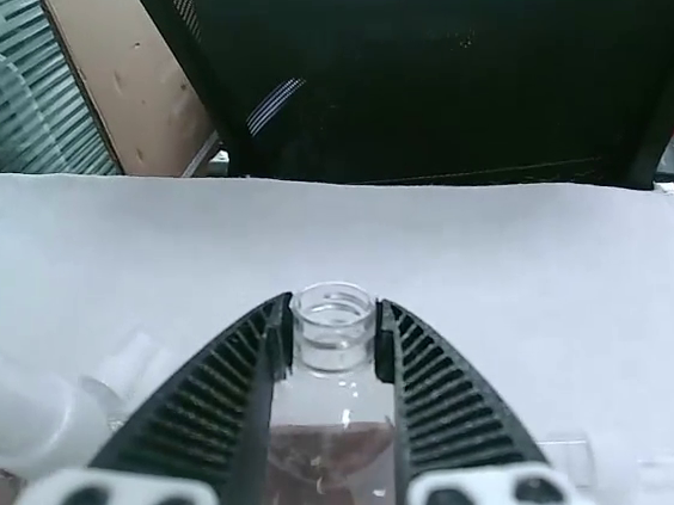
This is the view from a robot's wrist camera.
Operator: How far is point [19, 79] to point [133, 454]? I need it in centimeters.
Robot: 106.4 cm
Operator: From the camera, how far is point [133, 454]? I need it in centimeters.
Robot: 8.7 cm
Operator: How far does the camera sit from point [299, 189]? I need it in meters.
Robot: 0.449 m
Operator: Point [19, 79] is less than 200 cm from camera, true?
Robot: Yep
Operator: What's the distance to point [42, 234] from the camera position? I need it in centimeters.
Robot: 44.1 cm
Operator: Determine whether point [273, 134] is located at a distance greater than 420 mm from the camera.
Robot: Yep
